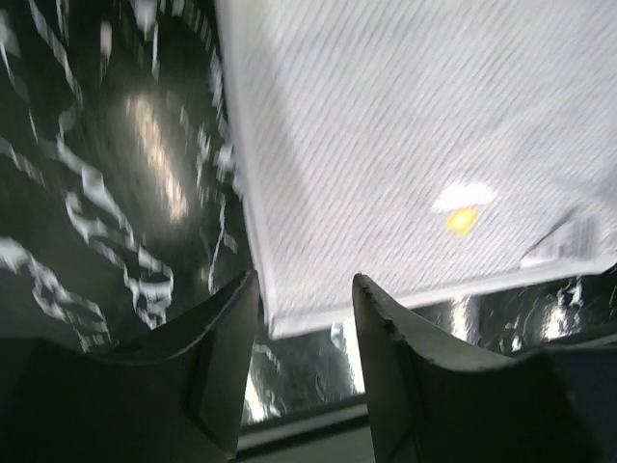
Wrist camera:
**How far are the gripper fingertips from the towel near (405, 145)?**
4.0in

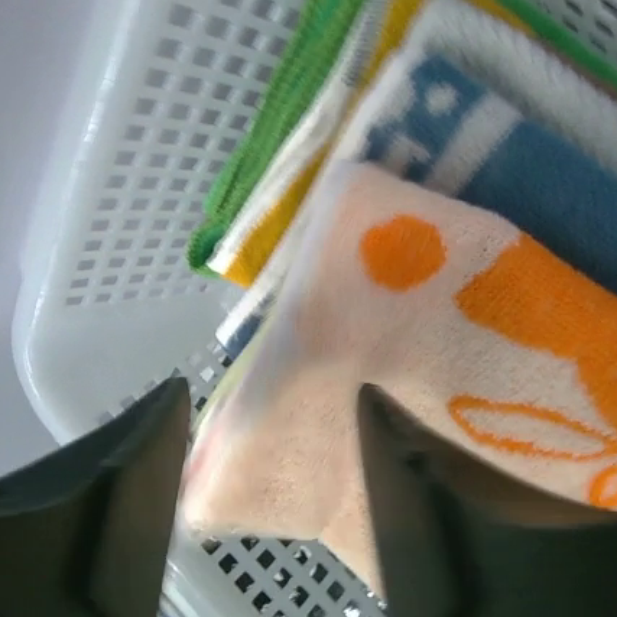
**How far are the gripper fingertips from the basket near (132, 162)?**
4.2in

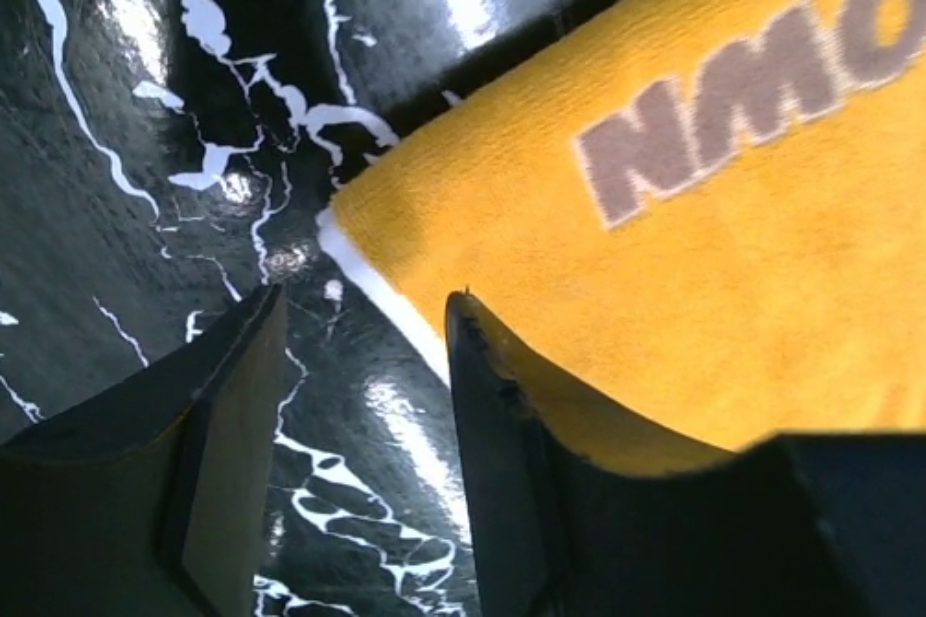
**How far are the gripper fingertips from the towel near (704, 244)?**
3.9in

